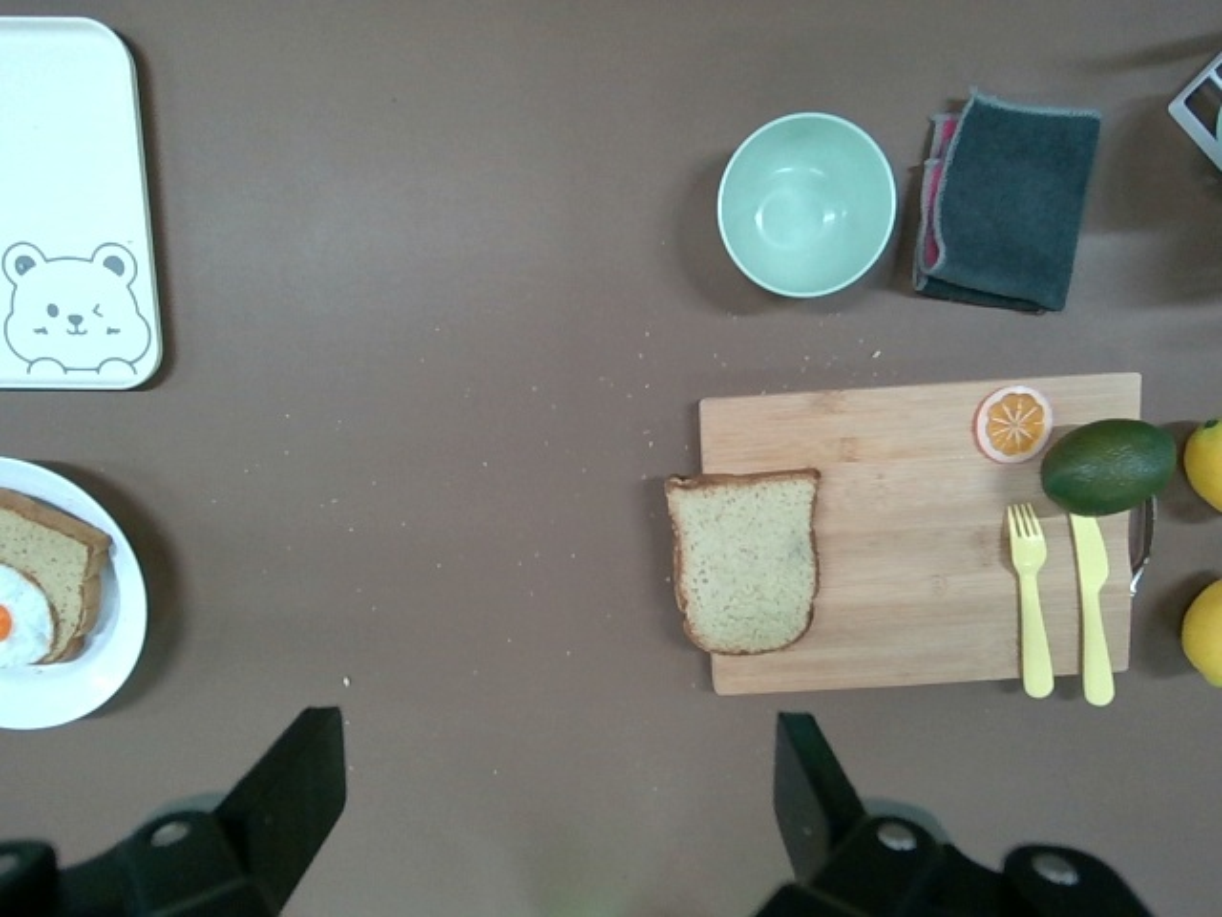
[request] Give your best guess for how wide the empty pale green bowl is. (Unit: millimeters)
[reply] About 120 millimeters
[request] Distance between the orange slice @ (1011, 423) and the yellow fork @ (1032, 600) please
(Unit: millimeters)
[reply] About 141 millimeters
[request] Estimate the camera's range to the yellow fork. (Unit: millimeters)
[reply] About 568 millimeters
[request] I'd like to know the distance between the empty pale green bowl @ (804, 205) and the folded dark cloth @ (1011, 199). (Unit: millimeters)
[reply] About 147 millimeters
